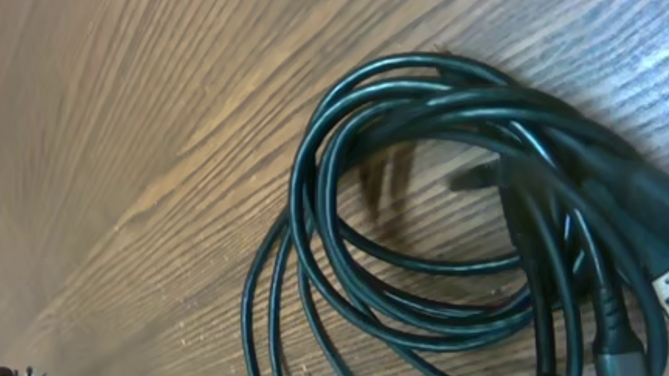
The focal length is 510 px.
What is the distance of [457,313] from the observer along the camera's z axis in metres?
0.169

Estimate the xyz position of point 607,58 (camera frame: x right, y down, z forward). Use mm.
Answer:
(76, -36, 150)

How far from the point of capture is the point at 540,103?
140 millimetres

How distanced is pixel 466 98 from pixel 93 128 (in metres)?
0.284

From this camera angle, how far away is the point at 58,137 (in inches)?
14.92

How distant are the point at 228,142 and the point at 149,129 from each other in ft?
0.243

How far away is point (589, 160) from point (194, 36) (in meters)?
0.202

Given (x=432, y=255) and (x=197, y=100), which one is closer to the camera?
(x=432, y=255)

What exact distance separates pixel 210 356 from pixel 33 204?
260 mm

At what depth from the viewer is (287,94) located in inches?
8.88

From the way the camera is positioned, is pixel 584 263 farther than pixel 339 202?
No

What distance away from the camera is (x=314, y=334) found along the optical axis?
0.724ft

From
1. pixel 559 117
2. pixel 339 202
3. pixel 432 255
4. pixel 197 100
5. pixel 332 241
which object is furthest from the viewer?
pixel 197 100

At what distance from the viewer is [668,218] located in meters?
0.126

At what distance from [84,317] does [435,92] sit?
0.345 metres

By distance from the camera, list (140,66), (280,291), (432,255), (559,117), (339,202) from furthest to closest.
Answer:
1. (140,66)
2. (280,291)
3. (339,202)
4. (432,255)
5. (559,117)

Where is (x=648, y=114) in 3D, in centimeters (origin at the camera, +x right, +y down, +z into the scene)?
(8.4, -2.0, 14.5)

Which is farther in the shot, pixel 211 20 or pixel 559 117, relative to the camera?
pixel 211 20

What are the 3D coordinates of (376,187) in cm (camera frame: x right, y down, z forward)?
(1.6, 0.0, 20.1)

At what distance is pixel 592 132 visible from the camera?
0.441 ft

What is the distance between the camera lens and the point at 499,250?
0.565 ft

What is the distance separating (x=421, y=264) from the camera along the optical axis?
7.20 inches

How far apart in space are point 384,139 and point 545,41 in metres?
0.055
